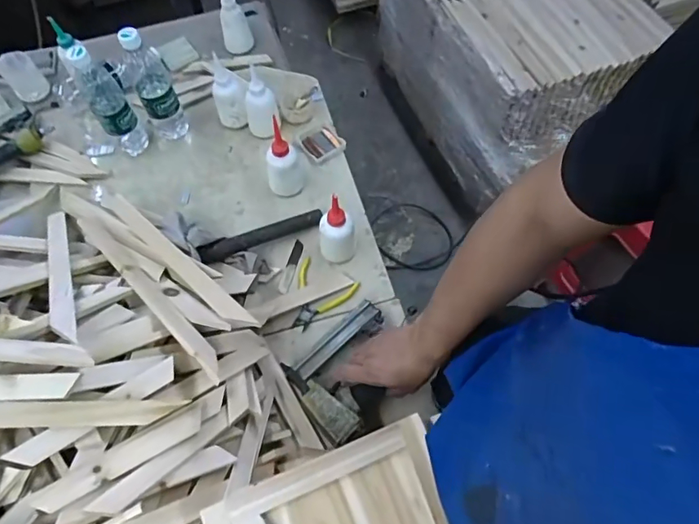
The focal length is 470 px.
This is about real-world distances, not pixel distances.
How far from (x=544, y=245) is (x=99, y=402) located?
0.518 metres

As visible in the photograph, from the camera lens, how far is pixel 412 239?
157.2 centimetres

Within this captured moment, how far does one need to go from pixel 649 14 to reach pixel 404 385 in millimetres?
1260

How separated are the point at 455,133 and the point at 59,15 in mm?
2112

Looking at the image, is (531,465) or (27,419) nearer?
(531,465)

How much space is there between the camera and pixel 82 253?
0.782 metres

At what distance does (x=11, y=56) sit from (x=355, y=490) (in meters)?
1.067

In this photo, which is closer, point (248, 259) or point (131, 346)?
point (131, 346)

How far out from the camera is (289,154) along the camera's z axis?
30.69 inches

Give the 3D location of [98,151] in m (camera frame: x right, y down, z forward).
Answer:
(-0.503, -0.221, 0.924)

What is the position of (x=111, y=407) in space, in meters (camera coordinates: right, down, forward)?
(-0.278, 0.169, 0.552)

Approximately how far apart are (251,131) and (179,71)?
275mm

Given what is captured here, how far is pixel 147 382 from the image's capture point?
1.922ft

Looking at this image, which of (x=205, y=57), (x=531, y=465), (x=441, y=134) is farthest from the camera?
(x=441, y=134)

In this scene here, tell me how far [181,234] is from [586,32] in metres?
1.138

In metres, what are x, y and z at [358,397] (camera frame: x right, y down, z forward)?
(0.012, 0.192, 0.680)

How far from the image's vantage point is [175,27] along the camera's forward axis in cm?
105.7

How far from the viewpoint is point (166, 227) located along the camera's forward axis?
0.743 meters

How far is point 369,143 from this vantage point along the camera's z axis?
1.750 metres

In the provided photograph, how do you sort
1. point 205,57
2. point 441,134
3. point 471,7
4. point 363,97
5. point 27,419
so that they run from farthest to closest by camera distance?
1. point 363,97
2. point 441,134
3. point 471,7
4. point 205,57
5. point 27,419

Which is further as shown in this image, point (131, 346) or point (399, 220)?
point (399, 220)

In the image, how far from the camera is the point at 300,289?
0.770 m

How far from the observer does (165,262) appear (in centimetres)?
69.7
